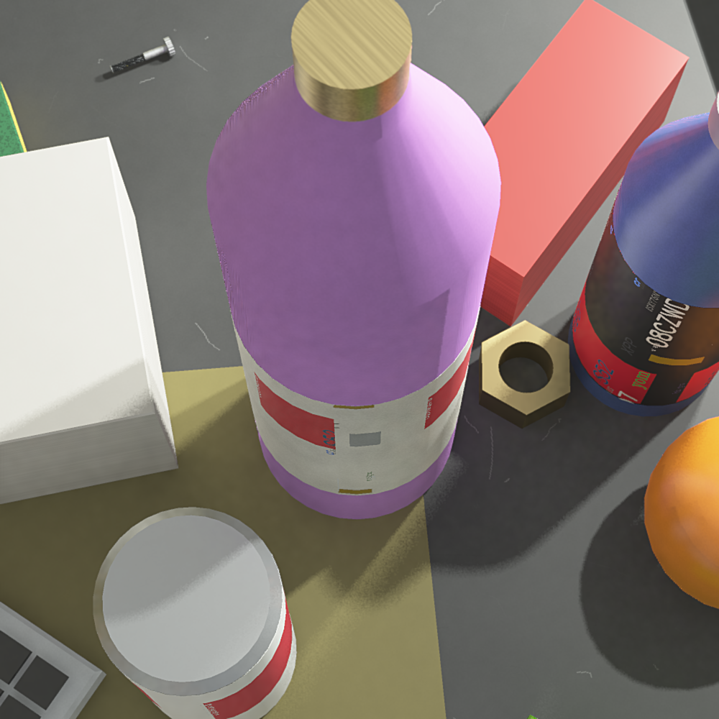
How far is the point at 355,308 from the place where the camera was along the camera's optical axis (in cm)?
41.4

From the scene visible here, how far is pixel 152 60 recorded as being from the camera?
0.718 meters

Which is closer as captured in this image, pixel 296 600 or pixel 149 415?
pixel 149 415

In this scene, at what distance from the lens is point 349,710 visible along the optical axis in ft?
1.988

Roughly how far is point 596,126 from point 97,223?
22.2 cm

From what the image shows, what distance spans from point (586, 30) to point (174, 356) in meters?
0.239

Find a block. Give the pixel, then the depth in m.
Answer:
[570,144], 0.636 m

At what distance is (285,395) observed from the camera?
1.644 ft

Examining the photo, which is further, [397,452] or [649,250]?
[397,452]

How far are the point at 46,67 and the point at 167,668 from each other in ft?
1.140

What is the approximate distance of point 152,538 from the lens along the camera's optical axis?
1.665 ft

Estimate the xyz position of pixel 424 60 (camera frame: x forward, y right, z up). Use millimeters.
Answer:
(717, 32, 148)

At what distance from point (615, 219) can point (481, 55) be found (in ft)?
0.676

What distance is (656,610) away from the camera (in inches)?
24.46

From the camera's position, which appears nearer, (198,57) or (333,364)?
(333,364)

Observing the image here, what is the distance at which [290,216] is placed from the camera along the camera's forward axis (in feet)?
1.308

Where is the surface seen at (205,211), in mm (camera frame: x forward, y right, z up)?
(688, -73, 71)

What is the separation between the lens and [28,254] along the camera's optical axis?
0.594 m

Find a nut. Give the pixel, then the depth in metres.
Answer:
[535, 350], 0.650 metres
